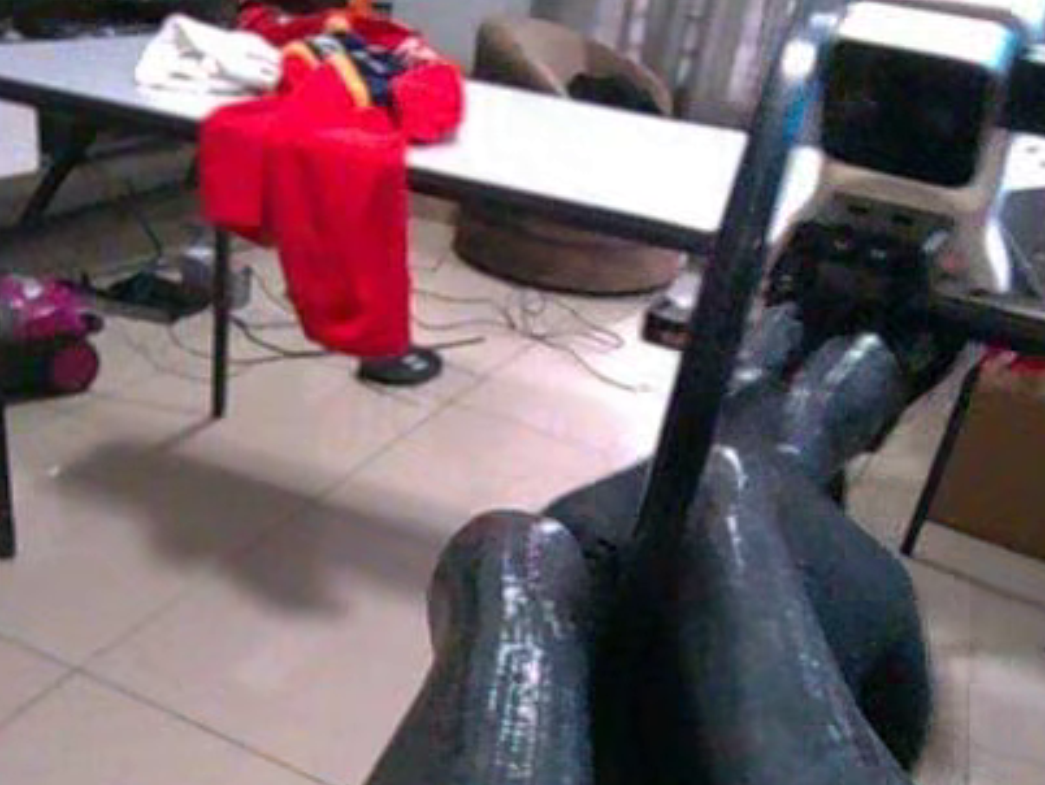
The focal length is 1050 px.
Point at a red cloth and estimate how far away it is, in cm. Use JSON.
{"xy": [308, 149], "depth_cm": 103.1}
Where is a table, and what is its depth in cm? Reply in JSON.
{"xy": [536, 128], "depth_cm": 123.3}
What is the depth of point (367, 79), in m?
1.11
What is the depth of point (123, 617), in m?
1.31
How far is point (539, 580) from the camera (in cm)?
7.7
